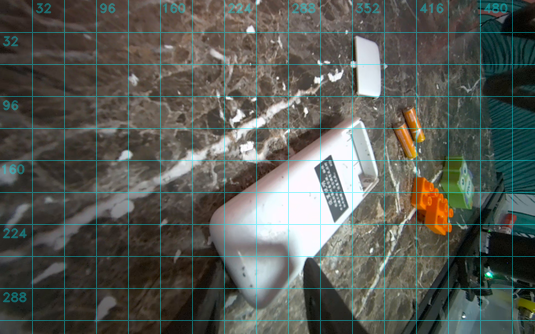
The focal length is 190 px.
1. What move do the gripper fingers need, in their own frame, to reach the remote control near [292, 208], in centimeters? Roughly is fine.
2 cm to the right, 2 cm up, 2 cm forward
